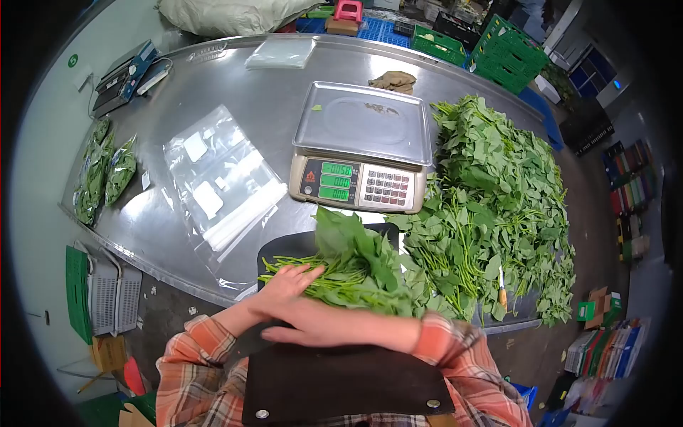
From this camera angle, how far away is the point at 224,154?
21.50 inches

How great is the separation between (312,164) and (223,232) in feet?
0.951

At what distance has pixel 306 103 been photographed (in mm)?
511

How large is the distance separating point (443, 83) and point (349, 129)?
2.021ft

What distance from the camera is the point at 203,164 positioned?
20.78 inches

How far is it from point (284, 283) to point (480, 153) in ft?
1.779

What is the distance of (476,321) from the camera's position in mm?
504

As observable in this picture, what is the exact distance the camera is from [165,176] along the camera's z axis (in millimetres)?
524

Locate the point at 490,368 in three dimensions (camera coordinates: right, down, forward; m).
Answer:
(0.201, 0.214, 0.196)

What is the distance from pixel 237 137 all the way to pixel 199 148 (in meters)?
0.129

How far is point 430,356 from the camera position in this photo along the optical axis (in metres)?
0.248

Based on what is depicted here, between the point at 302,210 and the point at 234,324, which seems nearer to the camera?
the point at 234,324

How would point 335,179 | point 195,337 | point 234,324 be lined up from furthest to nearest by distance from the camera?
1. point 335,179
2. point 234,324
3. point 195,337

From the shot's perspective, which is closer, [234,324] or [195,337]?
[195,337]

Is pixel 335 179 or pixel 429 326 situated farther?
pixel 335 179

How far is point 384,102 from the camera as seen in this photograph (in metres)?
0.548

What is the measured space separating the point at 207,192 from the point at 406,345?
1.920ft

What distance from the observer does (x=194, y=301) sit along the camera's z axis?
1108mm

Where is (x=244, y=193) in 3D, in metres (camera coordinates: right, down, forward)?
(-0.272, -0.054, 0.540)

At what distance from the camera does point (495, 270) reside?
1.643 feet

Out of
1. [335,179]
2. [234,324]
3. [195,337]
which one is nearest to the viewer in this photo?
[195,337]

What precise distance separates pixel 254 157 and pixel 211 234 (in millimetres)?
241

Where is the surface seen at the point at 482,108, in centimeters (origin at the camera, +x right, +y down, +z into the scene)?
(39.6, -30.6, 49.0)
